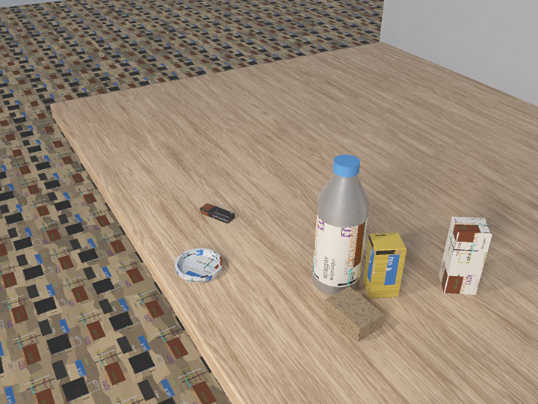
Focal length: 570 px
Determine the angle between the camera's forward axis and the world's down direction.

57 deg

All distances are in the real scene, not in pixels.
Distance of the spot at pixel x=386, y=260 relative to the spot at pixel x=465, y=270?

10.3 cm

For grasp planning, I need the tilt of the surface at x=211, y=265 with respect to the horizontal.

0 deg

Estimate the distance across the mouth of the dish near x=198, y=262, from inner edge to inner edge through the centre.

5.6 cm

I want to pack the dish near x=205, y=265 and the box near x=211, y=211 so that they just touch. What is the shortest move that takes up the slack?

7.8 cm

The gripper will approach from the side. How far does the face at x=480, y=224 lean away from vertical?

90 deg

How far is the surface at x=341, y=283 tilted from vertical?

0 deg

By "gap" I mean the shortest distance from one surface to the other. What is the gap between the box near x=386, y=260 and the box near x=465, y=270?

6.0 cm

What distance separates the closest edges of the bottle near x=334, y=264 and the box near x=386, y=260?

0.5 cm

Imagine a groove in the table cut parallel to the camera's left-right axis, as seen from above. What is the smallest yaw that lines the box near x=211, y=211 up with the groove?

32 deg

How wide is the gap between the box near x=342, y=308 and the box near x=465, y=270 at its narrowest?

10.6 cm

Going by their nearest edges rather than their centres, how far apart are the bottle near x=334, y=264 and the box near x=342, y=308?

0.8 cm

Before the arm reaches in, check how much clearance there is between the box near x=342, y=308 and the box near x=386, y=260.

2.2 cm

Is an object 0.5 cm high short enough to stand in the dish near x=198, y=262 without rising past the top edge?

yes

